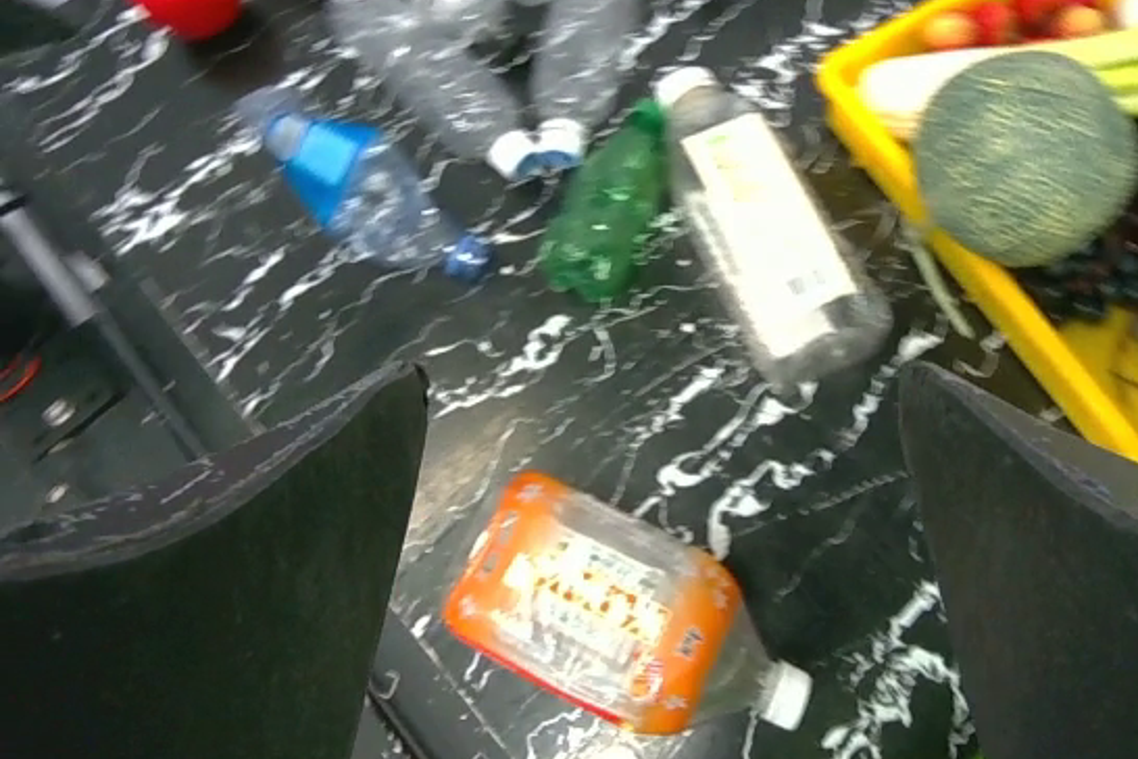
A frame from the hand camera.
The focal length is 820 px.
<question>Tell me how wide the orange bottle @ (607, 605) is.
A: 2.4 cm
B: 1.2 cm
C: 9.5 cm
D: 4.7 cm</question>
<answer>C: 9.5 cm</answer>
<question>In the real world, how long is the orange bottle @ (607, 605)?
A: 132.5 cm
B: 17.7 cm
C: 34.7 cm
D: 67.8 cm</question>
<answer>B: 17.7 cm</answer>
